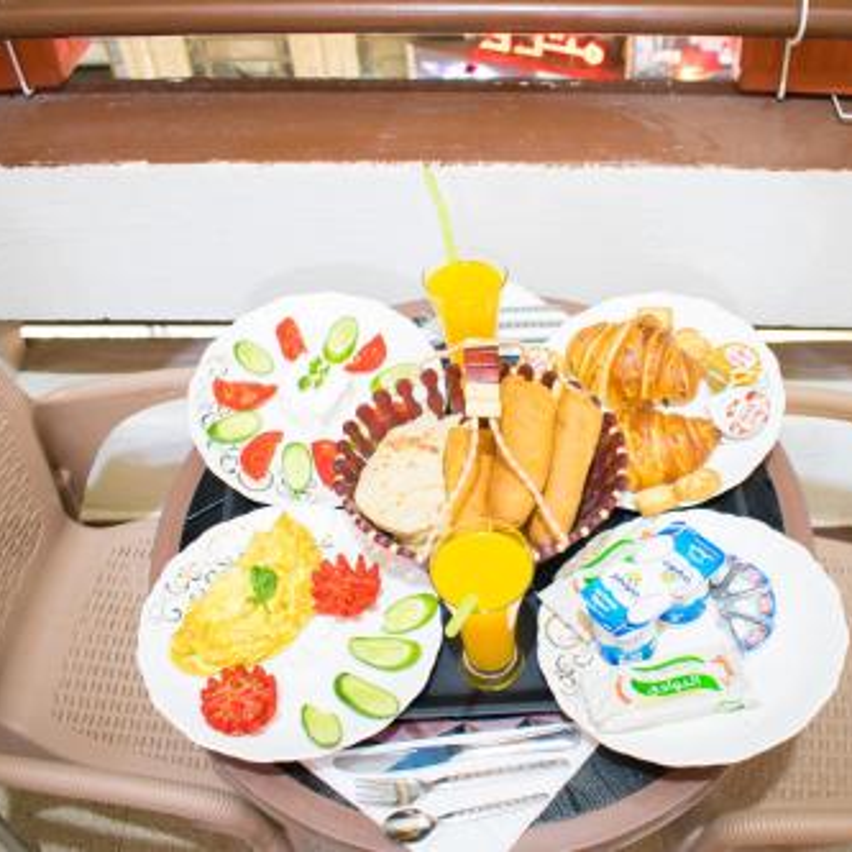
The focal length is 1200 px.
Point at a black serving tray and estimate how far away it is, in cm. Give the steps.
Location: (446, 666)
Edges: (180, 548), (779, 528)
Size in the image = √((779 - 180)² + (548 - 528)²) = 599 px
Physical size ≈ 48.1 cm
Distance from the camera = focal length × physical size / size in the image = 1200 × 48.1 / 599 = 96.4 cm
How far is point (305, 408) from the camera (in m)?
1.138
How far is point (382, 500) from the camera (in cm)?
95.8
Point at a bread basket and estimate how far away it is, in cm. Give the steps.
Location: (451, 402)
Edges: (344, 431), (625, 474)
Size in the image = √((625 - 344)² + (474 - 431)²) = 284 px
Physical size ≈ 24.4 cm
Distance from the camera = focal length × physical size / size in the image = 1200 × 24.4 / 284 = 103.1 cm
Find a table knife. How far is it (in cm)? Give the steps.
Location: (459, 748)
Edges: (336, 766), (579, 735)
Size in the image = √((579 - 336)² + (766 - 735)²) = 245 px
Physical size ≈ 18.9 cm
Distance from the camera = focal length × physical size / size in the image = 1200 × 18.9 / 245 = 92.6 cm
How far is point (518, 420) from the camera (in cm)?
100.8
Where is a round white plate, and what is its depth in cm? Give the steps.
Location: (292, 661)
Edges: (139, 640), (441, 643)
Size in the image = √((441 - 139)² + (643 - 640)²) = 302 px
Physical size ≈ 24.4 cm
Distance from the camera = focal length × physical size / size in the image = 1200 × 24.4 / 302 = 97.0 cm
